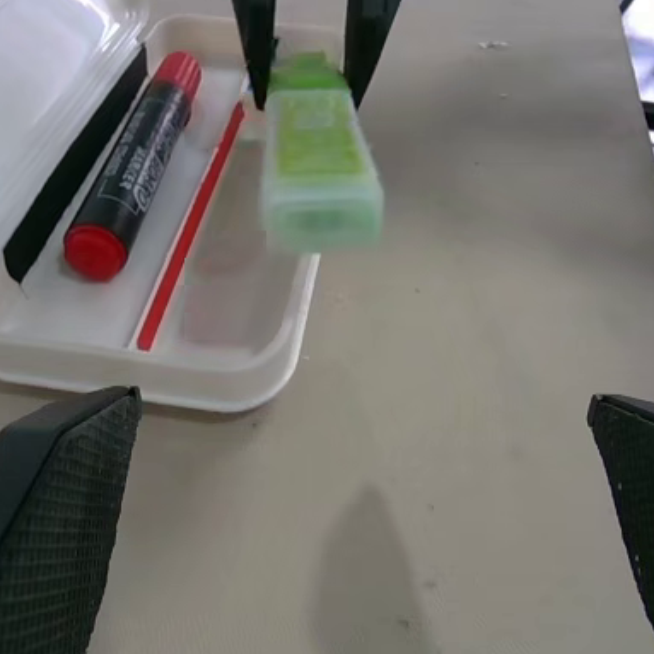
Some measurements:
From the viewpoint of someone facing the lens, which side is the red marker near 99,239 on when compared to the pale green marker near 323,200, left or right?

right

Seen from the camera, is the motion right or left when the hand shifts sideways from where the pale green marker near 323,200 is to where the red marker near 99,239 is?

left

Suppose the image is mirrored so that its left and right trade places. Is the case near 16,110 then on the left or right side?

right

